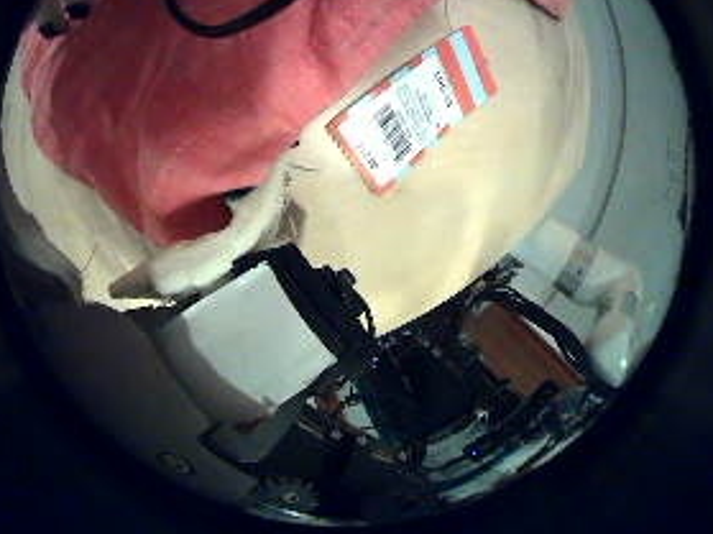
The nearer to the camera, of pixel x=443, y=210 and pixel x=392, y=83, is pixel x=392, y=83.
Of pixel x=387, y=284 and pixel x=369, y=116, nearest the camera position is pixel x=369, y=116.
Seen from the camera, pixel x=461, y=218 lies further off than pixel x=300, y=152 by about 6.4 centimetres.
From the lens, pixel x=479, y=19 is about 3.0 centimetres away.
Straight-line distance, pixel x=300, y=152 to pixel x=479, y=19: 11.8 centimetres.
